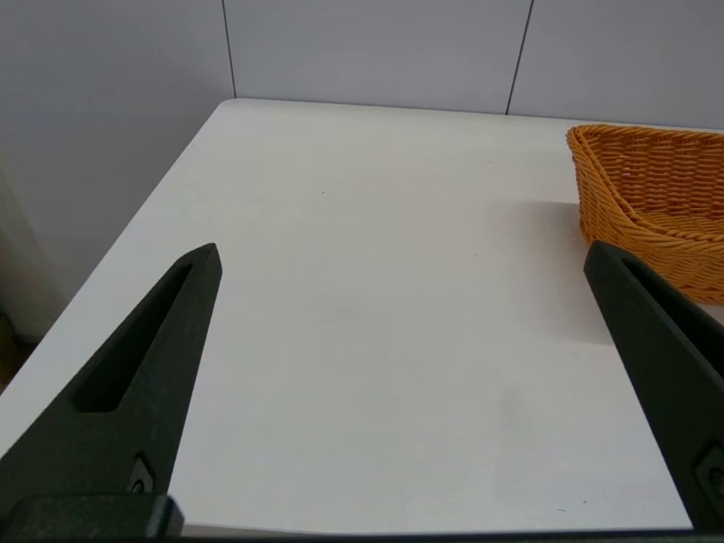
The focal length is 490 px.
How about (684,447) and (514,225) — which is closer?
(684,447)

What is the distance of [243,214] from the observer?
48.3 centimetres

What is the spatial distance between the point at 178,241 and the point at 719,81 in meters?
0.74

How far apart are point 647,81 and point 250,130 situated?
0.55 metres

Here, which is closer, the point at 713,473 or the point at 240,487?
the point at 713,473

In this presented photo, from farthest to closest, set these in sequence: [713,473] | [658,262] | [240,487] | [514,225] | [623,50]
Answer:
[623,50]
[514,225]
[658,262]
[240,487]
[713,473]

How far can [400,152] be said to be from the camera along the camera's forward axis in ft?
1.97

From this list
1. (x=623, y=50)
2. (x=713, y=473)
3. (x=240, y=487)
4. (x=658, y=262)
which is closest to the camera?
(x=713, y=473)

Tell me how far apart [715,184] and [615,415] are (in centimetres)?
31.9

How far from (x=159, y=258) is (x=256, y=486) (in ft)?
0.76

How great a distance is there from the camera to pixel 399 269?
43.0 cm

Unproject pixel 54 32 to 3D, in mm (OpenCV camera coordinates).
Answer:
(-409, -319, 657)

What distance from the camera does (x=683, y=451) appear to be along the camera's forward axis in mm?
83

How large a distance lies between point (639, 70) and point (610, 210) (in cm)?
40.8

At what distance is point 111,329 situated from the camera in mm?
355

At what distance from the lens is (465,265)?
44.1 centimetres

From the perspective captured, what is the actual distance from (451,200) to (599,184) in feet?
0.53

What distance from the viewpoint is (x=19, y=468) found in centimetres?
6.5

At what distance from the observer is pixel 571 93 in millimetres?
683

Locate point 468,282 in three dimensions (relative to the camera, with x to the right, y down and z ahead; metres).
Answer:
(0.093, 0.010, 0.422)

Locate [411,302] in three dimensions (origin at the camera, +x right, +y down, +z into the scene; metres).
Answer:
(0.041, 0.026, 0.400)

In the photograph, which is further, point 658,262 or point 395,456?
point 658,262

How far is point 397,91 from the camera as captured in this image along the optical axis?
2.268 ft
